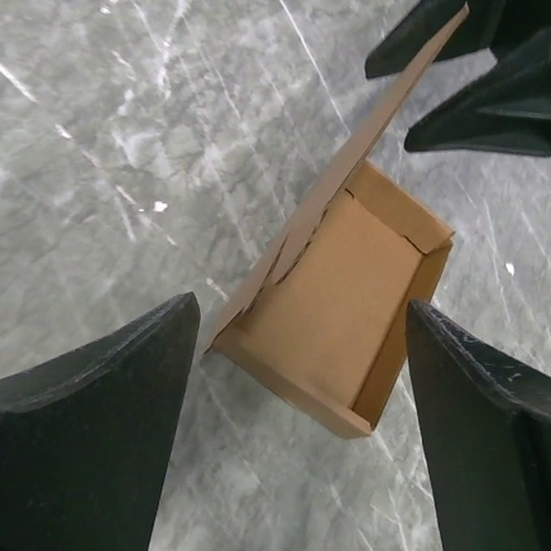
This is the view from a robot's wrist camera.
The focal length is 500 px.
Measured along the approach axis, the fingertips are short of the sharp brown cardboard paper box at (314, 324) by 54 millimeters.
